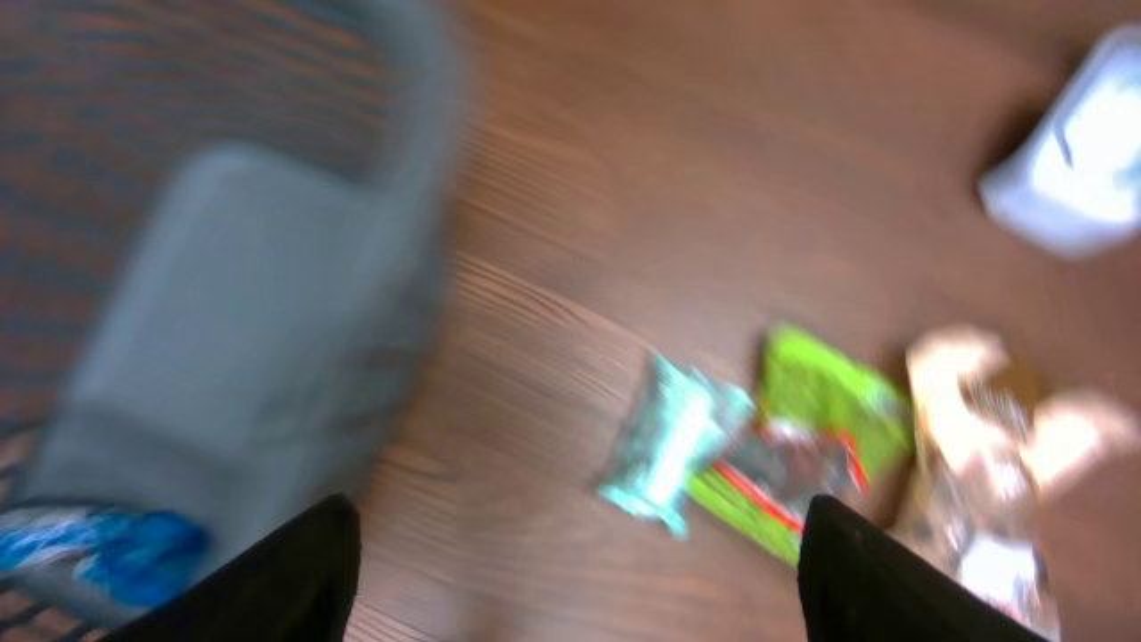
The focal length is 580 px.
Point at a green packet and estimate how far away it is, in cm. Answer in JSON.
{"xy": [833, 437], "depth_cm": 43.5}
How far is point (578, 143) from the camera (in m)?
0.498
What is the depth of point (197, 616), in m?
0.061
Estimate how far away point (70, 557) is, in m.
0.393
